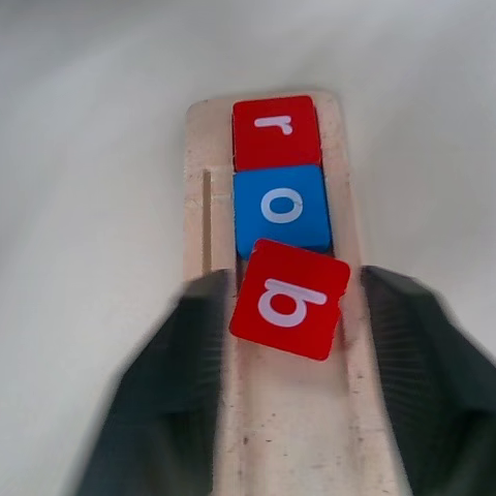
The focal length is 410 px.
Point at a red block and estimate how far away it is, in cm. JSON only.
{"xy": [292, 288], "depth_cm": 11.0}
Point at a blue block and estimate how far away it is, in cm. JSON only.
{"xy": [280, 206], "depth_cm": 13.0}
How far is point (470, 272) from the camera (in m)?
0.135
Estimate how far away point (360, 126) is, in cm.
15.9
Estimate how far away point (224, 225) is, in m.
0.136
